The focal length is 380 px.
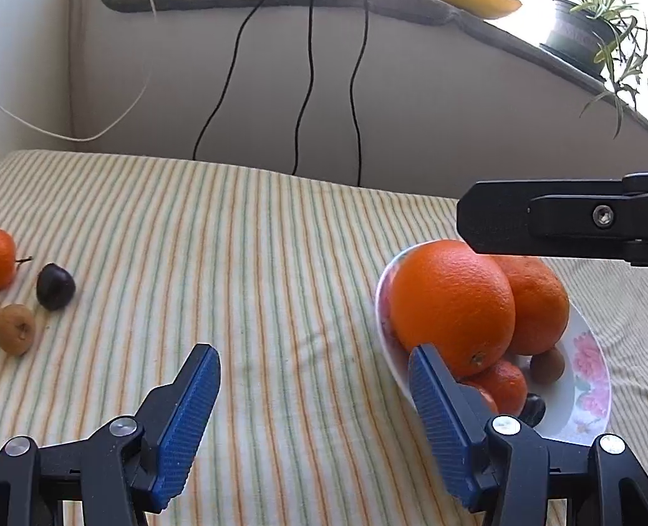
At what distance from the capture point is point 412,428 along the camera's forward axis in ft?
0.623

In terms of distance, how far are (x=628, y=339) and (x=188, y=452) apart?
405 mm

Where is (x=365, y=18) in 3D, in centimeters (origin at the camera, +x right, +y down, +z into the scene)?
(5.0, -28.3, 37.9)

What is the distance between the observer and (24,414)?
134mm

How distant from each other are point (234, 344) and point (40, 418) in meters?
0.115

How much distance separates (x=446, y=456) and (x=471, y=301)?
0.098 meters

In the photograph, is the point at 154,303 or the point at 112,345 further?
the point at 154,303

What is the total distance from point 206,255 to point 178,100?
269mm

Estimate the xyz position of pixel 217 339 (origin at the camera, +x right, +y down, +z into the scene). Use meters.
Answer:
(-0.059, 0.043, 0.206)

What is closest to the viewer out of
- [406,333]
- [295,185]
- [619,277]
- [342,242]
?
[406,333]

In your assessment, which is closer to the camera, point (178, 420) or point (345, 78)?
point (178, 420)

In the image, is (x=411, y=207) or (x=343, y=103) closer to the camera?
(x=411, y=207)

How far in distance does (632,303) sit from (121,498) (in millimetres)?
500

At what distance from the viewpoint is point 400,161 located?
0.525 metres

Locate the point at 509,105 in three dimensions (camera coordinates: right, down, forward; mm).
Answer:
(270, -226, 476)

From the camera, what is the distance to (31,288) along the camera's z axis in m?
0.188

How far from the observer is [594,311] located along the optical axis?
0.316 meters

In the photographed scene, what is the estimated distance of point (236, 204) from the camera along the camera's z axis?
29.1 centimetres

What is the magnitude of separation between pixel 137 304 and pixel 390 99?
1.294 feet

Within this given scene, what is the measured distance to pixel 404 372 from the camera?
0.586 feet

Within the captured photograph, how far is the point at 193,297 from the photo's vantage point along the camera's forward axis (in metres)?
0.221

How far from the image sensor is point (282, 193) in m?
0.316

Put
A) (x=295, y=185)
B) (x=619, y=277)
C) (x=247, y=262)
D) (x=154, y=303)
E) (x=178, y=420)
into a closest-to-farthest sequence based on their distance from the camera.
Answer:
(x=178, y=420) < (x=154, y=303) < (x=247, y=262) < (x=295, y=185) < (x=619, y=277)
